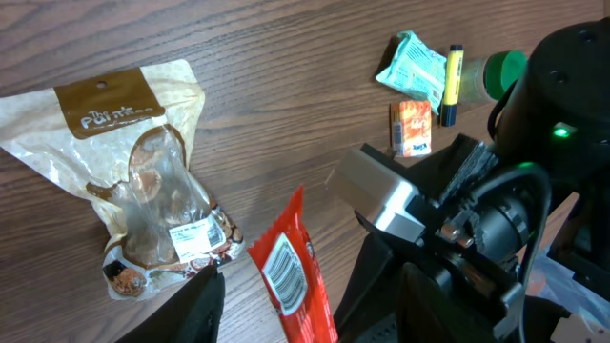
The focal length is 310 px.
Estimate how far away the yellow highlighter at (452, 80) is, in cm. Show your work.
Actual size ≈ 11.5 cm
Edges: (446, 126), (457, 45)
Size in pixels = √((457 - 446)² + (126 - 45)²) = 82 px
Distance = focal length · actual size / size in pixels = 310 · 11.5 / 82 = 43.5 cm
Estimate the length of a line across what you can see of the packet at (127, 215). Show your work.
Actual size ≈ 20.1 cm
Edges: (90, 79), (150, 297)
Size in pixels = √((150 - 90)² + (297 - 79)²) = 226 px
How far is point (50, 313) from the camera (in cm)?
27.6
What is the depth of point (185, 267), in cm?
30.0
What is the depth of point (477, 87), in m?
0.44
